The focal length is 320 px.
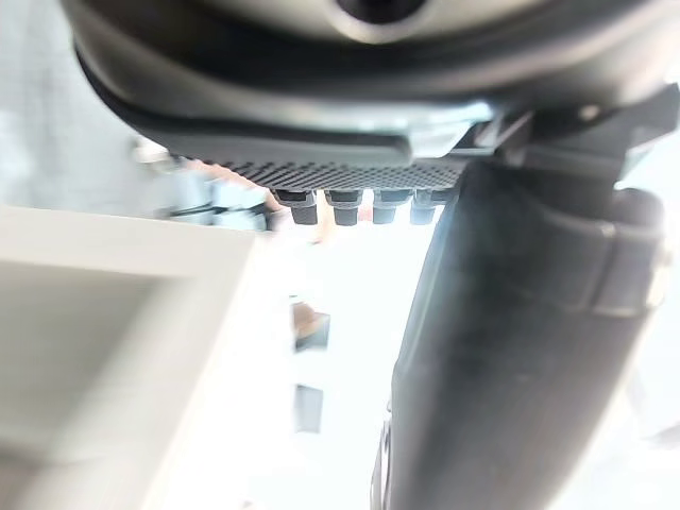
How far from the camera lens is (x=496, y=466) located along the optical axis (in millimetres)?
54

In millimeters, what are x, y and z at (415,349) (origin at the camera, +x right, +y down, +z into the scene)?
(12, 15, 62)

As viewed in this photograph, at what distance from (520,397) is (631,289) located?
0.023 meters

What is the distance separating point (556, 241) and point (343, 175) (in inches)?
1.67

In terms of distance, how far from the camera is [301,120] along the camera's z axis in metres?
0.046

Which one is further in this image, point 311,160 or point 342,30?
point 311,160

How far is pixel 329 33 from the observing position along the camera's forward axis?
3.6 centimetres

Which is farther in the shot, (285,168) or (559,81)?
(285,168)

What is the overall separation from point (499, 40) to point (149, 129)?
5.1cm

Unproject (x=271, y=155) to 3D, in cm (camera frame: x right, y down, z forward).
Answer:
(-1.5, -2.0, 5.5)

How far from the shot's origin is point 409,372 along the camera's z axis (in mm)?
64

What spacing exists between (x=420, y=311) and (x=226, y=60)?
0.161 ft

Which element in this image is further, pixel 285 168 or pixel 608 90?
pixel 285 168

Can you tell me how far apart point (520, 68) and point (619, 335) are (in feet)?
0.130

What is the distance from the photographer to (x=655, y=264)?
0.043 meters

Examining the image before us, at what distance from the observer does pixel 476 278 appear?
2.03 inches

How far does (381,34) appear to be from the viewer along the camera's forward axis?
0.036 m

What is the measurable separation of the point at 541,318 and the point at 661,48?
0.118 feet

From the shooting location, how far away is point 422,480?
0.205 ft

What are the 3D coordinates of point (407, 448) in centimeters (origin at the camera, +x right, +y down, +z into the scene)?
(1.1, 3.6, 6.5)

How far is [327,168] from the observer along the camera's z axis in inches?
2.47
